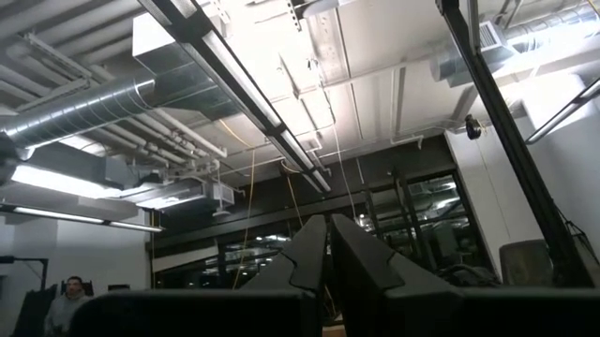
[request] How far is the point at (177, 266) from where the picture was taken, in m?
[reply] 4.94 meters
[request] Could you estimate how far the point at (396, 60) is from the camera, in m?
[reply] 2.89 meters
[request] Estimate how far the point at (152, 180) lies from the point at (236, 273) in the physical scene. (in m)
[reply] 1.87 meters
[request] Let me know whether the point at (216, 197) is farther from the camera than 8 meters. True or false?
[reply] False
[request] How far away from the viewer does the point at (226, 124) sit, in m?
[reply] 3.51 meters
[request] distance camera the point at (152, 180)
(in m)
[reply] 3.88 meters
